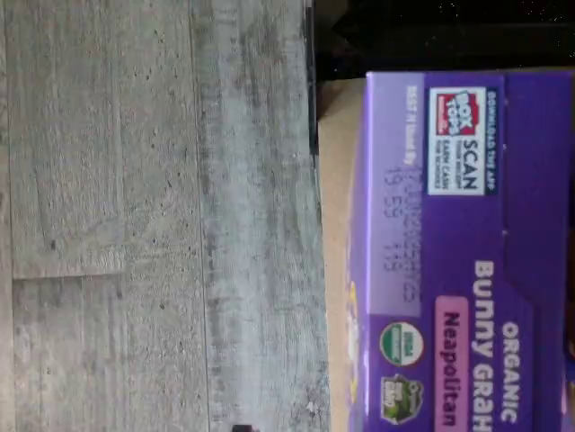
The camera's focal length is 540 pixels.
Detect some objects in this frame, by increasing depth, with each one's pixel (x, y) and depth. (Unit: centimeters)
purple cracker box: [457, 251]; 12.3 cm
brown cardboard box: [339, 124]; 33.0 cm

